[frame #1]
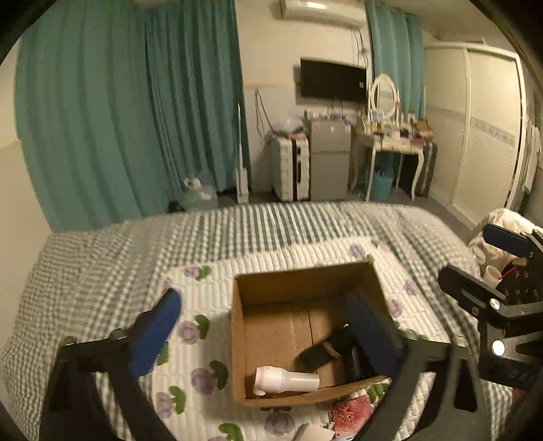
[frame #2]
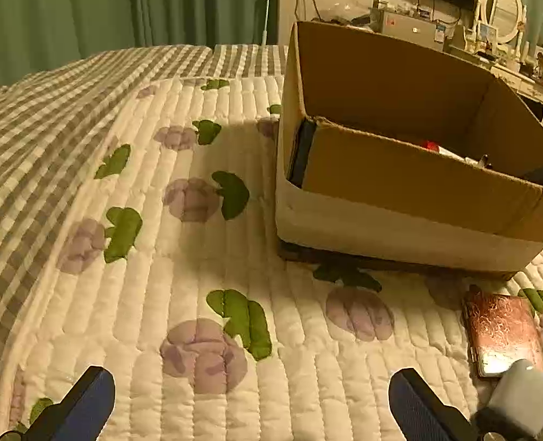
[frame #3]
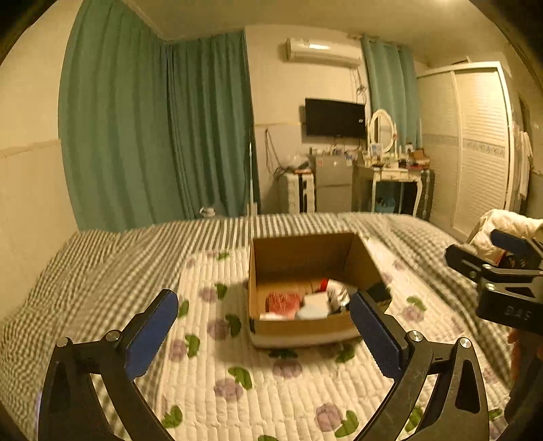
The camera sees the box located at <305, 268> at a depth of 18.0 inches.
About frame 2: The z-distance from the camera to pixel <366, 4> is 69.3 inches.
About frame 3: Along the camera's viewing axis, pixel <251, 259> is 14.4 inches out.
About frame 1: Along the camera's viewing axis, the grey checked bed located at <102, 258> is 17.5 inches out.
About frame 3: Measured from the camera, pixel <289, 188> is 74.9 inches away.
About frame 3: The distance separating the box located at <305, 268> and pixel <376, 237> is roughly 11.2 inches.
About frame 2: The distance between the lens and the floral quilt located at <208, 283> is 7.3 inches.
